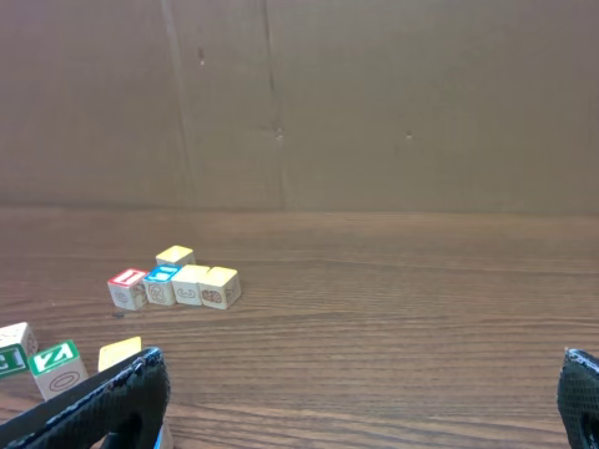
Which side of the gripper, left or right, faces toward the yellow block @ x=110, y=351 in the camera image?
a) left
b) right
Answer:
a
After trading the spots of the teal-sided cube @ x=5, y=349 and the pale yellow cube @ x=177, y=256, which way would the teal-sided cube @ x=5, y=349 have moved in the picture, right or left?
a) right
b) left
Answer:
a
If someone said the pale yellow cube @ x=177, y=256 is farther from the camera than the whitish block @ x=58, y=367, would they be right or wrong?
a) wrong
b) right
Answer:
b
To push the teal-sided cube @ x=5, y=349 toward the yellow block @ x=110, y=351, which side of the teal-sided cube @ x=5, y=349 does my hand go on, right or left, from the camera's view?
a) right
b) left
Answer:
b
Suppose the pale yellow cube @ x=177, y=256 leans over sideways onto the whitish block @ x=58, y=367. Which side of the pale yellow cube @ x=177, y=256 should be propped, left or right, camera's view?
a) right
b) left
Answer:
b
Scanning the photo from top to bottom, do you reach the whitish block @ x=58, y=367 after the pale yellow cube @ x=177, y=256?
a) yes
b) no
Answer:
a
